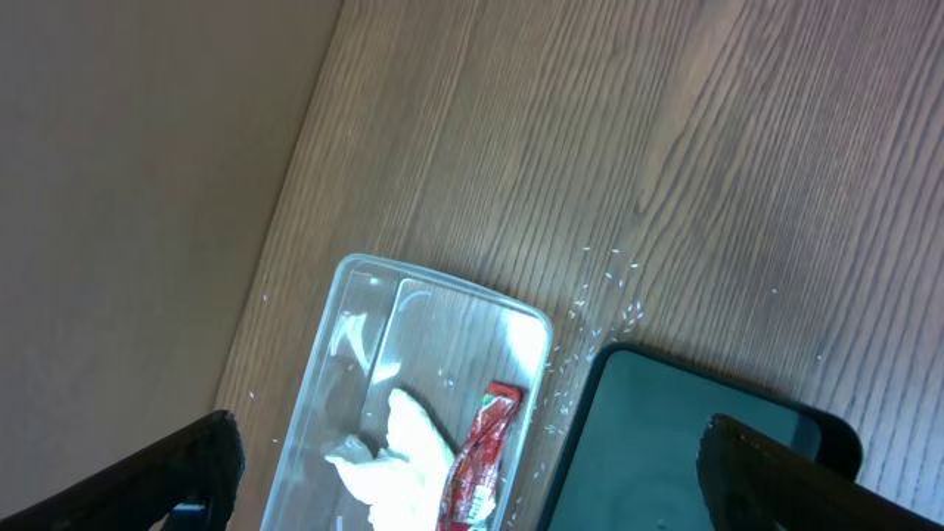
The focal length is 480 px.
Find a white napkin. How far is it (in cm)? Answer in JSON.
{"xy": [394, 481], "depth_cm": 42.0}
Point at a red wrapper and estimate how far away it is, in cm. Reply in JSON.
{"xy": [466, 503], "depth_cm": 40.6}
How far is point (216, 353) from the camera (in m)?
0.531
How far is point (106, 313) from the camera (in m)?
0.399
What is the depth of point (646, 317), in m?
0.420
